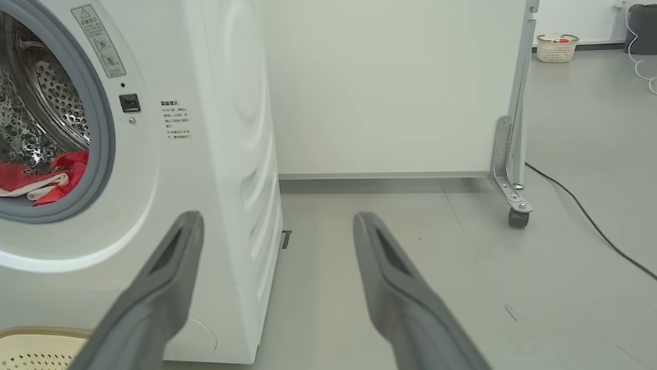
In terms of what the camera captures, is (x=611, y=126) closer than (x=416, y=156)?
No

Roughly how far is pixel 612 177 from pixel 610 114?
27.87 inches

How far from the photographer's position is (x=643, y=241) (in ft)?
3.073

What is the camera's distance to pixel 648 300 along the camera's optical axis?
76.7 centimetres

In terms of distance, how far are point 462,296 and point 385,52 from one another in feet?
1.966

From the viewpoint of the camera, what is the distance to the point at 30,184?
20.00 inches

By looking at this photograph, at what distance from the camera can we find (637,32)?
3040mm

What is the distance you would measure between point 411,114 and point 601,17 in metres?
2.993

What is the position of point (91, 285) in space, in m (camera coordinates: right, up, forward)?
(-0.351, -0.148, 0.512)

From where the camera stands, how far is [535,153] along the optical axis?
1431 mm

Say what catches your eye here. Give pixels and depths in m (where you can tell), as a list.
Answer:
- bin (651, 29): 3.002 m
- black cable (640, 266)
- wheeled white partition (510, 142): 1.102 m

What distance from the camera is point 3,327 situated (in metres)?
0.555

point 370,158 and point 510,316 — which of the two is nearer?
point 510,316

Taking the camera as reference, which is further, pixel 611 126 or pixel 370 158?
pixel 611 126

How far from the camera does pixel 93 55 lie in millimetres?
399

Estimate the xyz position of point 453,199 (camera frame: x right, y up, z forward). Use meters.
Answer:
(0.345, -0.042, 1.149)

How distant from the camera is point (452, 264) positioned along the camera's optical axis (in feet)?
2.876

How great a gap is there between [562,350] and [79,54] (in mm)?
824
